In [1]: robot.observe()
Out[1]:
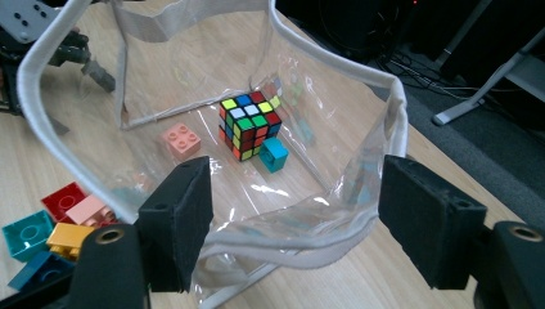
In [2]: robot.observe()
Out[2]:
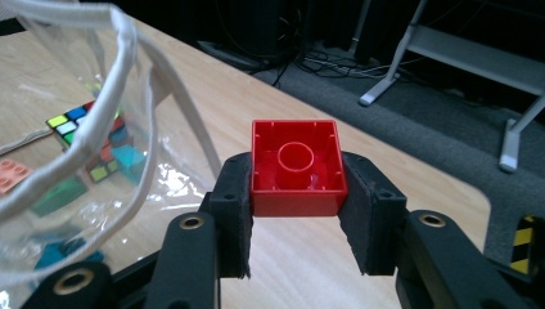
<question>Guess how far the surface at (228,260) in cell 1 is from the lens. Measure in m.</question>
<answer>0.278</answer>
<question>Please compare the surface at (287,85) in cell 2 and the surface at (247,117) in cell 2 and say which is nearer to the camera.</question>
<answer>surface at (247,117) in cell 2</answer>
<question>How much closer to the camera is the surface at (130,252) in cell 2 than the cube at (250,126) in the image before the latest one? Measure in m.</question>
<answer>0.063</answer>
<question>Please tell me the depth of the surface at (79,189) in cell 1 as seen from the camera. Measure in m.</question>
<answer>0.274</answer>
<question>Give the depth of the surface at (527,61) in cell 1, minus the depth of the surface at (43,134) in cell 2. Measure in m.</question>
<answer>1.101</answer>
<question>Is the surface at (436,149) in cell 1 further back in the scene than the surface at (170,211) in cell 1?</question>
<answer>yes</answer>
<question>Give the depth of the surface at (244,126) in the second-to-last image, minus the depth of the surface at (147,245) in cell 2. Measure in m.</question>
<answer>0.054</answer>
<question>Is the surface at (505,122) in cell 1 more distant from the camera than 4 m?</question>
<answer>no</answer>
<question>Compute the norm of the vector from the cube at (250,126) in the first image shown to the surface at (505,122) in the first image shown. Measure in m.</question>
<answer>2.007</answer>
